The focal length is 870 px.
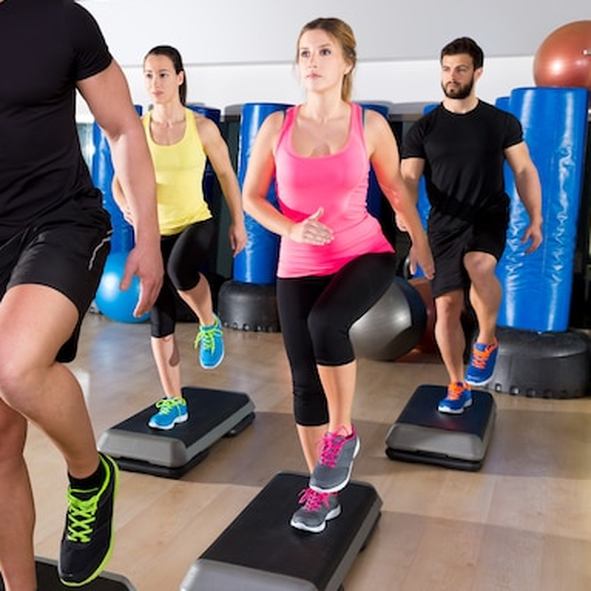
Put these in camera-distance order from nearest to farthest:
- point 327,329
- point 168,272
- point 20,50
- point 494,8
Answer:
1. point 20,50
2. point 327,329
3. point 168,272
4. point 494,8

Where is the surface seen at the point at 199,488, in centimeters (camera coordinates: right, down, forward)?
(-36, 72, 324)

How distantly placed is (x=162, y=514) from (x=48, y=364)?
1.44 m

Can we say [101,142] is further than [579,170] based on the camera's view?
Yes

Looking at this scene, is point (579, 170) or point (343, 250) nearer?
point (343, 250)

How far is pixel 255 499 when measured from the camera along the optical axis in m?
2.78

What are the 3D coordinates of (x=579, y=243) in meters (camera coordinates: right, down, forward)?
(1.99, -0.37, 6.27)

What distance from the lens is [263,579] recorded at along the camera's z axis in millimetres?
2287

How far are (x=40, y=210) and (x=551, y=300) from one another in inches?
141

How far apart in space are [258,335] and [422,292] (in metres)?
1.27

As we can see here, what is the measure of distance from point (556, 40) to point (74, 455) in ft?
13.8

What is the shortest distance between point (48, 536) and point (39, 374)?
1.36 m

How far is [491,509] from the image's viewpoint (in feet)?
10.4

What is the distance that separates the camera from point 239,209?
3477 millimetres

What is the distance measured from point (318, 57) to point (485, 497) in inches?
67.8

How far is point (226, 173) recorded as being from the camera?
358cm

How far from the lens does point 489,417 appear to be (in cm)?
391

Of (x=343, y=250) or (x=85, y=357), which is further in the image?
(x=85, y=357)

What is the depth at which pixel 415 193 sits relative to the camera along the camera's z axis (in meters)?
3.83

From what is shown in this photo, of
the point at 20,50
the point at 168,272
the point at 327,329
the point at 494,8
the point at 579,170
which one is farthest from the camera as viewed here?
the point at 494,8

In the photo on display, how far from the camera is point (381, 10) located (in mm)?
6380

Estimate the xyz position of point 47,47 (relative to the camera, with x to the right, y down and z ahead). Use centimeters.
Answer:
(-50, -50, 172)

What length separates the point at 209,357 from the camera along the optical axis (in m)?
3.78
